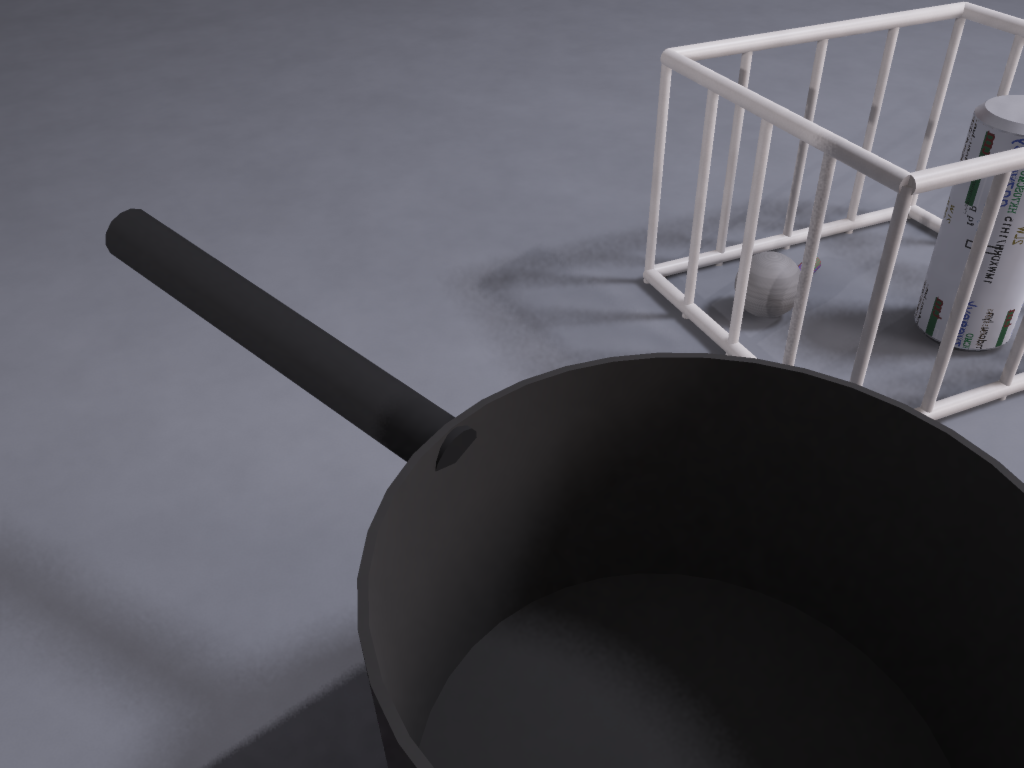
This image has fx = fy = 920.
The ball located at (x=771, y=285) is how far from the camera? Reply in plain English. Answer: The camera depth at the ball located at (x=771, y=285) is 53.5 centimetres.
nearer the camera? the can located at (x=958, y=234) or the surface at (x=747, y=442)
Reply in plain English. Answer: The nearer to the camera, of the can located at (x=958, y=234) and the surface at (x=747, y=442), is the surface at (x=747, y=442).
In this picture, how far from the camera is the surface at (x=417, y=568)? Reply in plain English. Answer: The picture puts the surface at (x=417, y=568) at a depth of 30.3 centimetres.
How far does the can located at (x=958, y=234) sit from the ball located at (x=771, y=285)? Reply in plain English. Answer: Between the ball located at (x=771, y=285) and the can located at (x=958, y=234), the distance is 10.1 centimetres.
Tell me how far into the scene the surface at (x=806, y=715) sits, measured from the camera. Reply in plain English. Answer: From the viewpoint of this photo, the surface at (x=806, y=715) is 33.8 centimetres away.
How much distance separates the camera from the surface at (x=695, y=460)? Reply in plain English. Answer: The camera depth at the surface at (x=695, y=460) is 35.7 centimetres.
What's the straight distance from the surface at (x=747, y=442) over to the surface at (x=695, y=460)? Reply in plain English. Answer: The Euclidean distance from the surface at (x=747, y=442) to the surface at (x=695, y=460) measures 2.2 centimetres.
